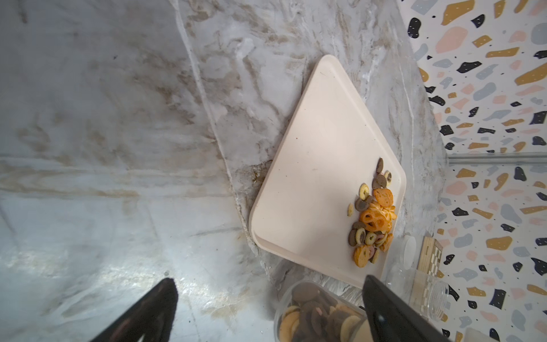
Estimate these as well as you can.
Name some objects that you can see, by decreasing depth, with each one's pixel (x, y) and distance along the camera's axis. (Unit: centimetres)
1. clear plastic jar: [425, 293], 57.7 cm
2. round orange cracker: [384, 197], 38.7 cm
3. brown round cookie: [380, 181], 38.7 cm
4. brown round cookie: [360, 205], 35.6 cm
5. round orange cracker: [361, 255], 35.5 cm
6. beige tray: [331, 144], 30.0 cm

